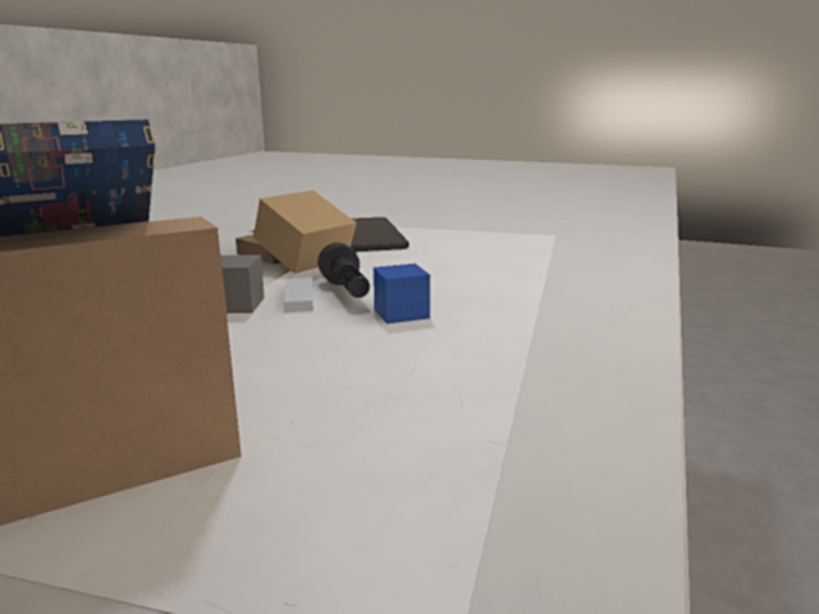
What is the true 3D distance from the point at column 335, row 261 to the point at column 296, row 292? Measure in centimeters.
approx. 5 centimetres
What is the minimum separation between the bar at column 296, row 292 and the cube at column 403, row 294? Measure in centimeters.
approx. 5 centimetres
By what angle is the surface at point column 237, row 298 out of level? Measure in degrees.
approx. 90 deg
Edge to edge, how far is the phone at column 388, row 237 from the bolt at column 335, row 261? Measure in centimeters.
approx. 10 centimetres
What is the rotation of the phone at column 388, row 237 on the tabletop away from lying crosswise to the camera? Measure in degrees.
approx. 78 deg
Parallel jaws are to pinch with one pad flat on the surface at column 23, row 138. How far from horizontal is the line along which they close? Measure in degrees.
approx. 41 deg
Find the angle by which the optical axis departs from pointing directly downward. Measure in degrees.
approx. 71 deg
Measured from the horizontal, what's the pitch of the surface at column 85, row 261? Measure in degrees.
approx. 90 deg
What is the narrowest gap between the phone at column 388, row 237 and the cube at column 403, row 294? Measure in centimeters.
approx. 19 centimetres
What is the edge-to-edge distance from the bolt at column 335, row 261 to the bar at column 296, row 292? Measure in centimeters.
approx. 1 centimetre
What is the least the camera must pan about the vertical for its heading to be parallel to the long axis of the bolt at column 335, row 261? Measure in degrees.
approx. 19 deg
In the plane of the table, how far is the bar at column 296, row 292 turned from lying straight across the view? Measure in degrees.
approx. 81 deg
